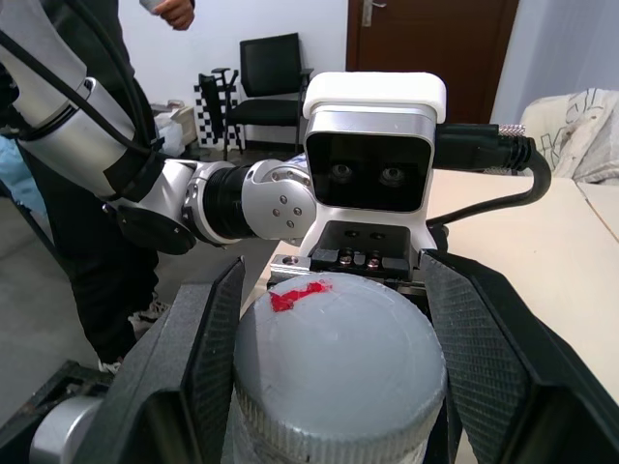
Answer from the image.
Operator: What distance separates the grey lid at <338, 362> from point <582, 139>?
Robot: 1.290 m
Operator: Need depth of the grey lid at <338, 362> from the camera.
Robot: 0.080 m
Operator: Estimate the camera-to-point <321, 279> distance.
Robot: 0.098 m
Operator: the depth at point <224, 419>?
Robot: 0.075 m
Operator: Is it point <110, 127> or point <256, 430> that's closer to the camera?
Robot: Point <256, 430>
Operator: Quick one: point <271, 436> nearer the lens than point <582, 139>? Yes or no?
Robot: Yes
